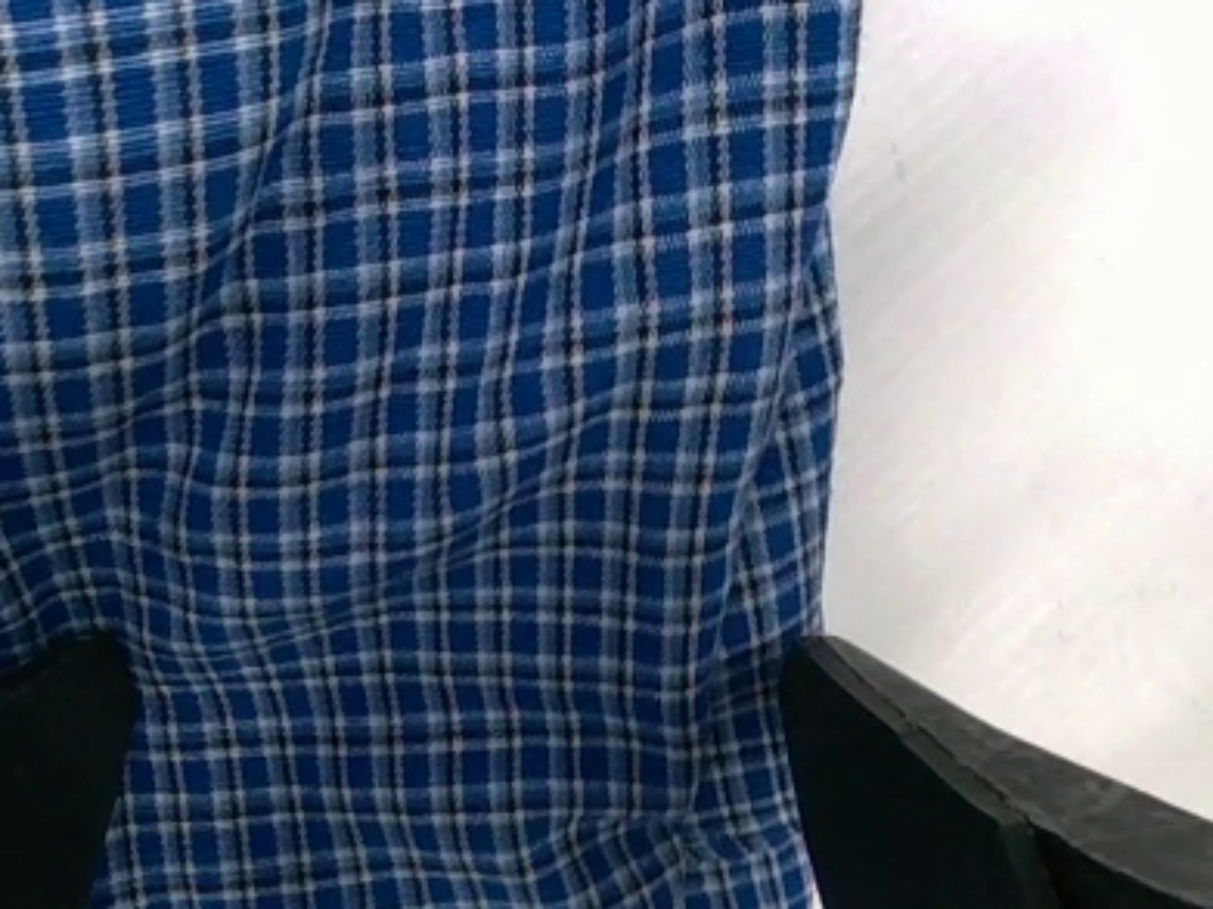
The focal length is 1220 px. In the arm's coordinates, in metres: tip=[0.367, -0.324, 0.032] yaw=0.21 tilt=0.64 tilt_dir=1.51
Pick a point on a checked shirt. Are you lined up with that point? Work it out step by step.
Checked shirt: pixel (398, 321)
Spot straight below the gripper: (451, 655)
Offset right in the picture ~ -0.006 m
Offset up in the picture ~ 0.042 m
Picture right, in the arm's axes = (cos(yaw), sin(yaw)) = (cos(0.21), sin(0.21)) = (0.978, 0.208)
Picture up, in the arm's axes = (-sin(yaw), cos(yaw)) = (-0.208, 0.978)
Move = offset right * picture right + offset up * picture up = -0.006 * (0.978, 0.208) + 0.042 * (-0.208, 0.978) = (-0.015, 0.040) m
Target = tip + move = (0.367, -0.324) + (-0.015, 0.040) = (0.352, -0.284) m
Length of the move = sqrt((-0.015)**2 + 0.040**2) = 0.043 m
Lined up (within 0.02 m)? 0.043 >= 0.02, so no
